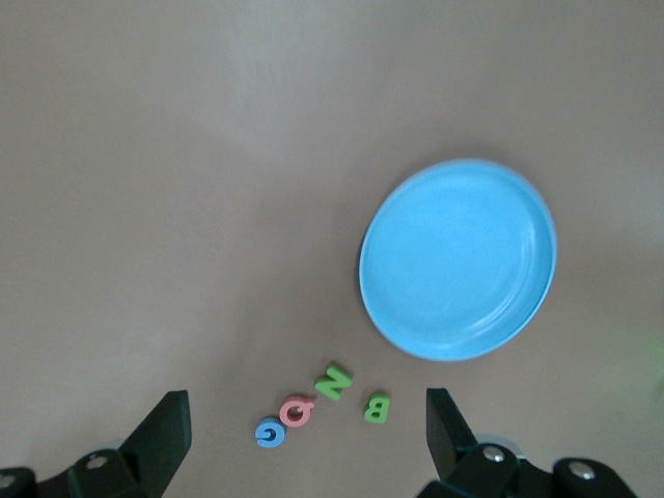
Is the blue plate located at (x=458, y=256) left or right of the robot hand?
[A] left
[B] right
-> B
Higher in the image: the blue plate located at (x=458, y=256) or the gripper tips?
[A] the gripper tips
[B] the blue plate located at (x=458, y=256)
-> B
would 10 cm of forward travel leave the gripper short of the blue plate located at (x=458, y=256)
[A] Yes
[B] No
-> A
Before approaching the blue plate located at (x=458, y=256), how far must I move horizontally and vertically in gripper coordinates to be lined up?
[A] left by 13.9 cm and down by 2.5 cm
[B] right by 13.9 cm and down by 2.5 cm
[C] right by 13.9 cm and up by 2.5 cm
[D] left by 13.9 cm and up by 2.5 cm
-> C
